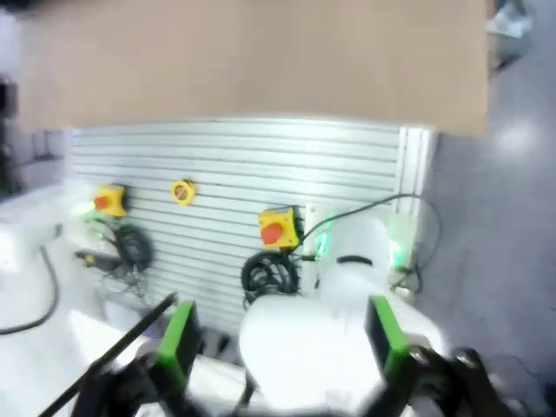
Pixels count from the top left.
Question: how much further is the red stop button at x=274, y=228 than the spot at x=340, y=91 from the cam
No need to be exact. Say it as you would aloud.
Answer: seventeen centimetres

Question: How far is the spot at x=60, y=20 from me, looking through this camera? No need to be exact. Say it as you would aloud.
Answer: fifty-six centimetres

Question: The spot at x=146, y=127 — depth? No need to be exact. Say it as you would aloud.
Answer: seventy-five centimetres

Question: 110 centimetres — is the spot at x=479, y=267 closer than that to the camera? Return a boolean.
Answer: false

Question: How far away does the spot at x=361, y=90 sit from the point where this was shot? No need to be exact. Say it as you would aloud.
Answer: forty-six centimetres

